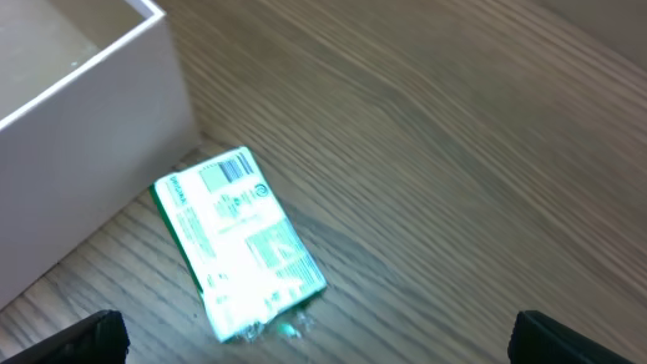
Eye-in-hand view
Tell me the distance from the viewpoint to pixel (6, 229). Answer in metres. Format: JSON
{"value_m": 0.155}
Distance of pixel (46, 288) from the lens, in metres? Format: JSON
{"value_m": 0.199}
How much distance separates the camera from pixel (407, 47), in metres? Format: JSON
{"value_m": 0.292}
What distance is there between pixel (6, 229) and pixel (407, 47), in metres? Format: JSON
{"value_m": 0.257}
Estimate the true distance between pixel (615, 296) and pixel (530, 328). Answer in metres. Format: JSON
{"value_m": 0.211}
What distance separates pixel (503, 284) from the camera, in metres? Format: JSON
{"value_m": 0.237}
